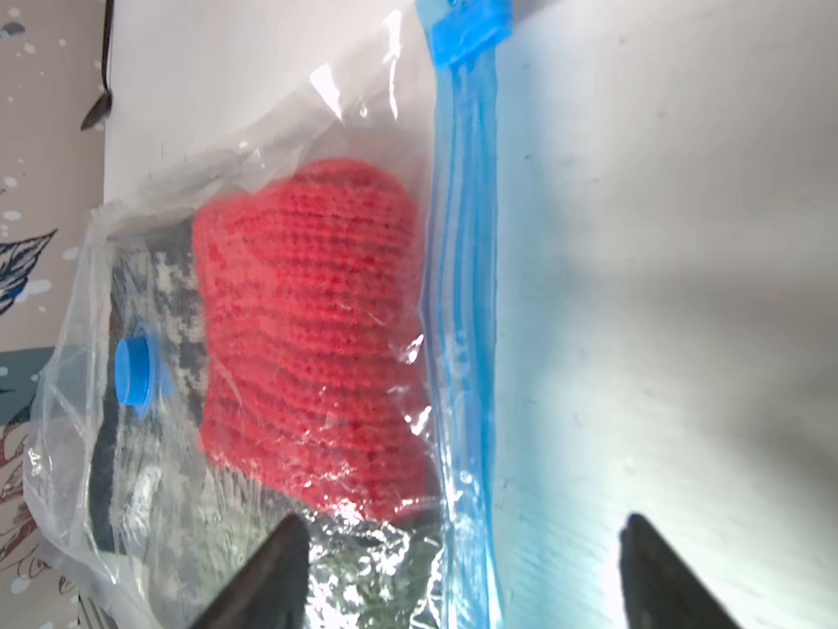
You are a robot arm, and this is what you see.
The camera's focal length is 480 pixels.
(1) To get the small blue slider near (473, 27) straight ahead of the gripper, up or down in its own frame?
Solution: up
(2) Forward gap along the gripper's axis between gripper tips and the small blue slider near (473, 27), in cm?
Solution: 8.3 cm
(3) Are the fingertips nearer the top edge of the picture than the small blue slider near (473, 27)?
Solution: no
